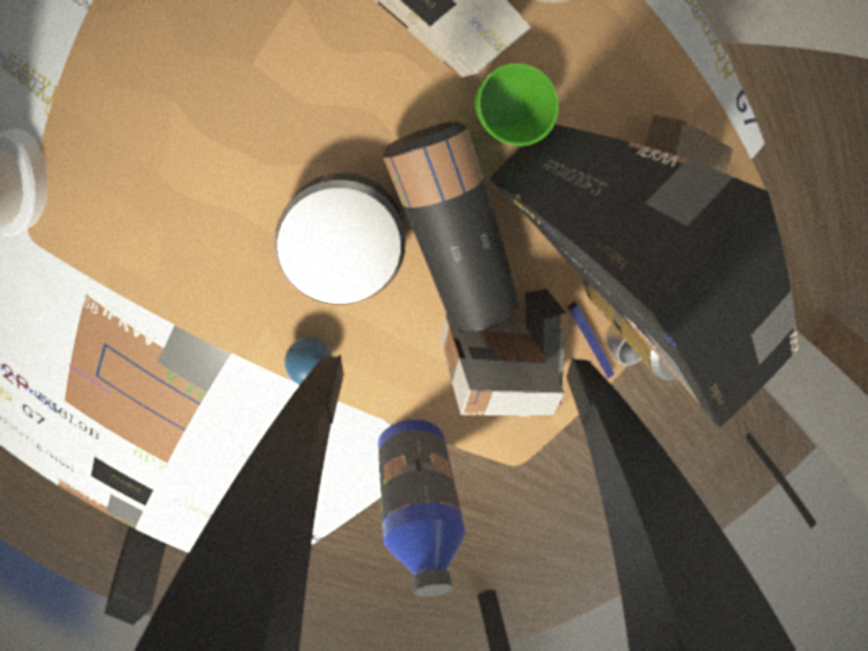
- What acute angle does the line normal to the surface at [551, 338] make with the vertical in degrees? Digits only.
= 1
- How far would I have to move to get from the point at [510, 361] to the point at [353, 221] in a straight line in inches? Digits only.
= 5.6
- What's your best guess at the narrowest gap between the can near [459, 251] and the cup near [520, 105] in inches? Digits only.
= 0.3
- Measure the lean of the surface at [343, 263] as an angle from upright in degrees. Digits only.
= 90
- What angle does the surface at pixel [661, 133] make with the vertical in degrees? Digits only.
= 0
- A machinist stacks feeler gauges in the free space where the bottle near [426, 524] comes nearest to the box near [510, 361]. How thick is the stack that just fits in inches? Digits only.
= 3.8
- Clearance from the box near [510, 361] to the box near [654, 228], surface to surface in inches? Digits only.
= 2.5
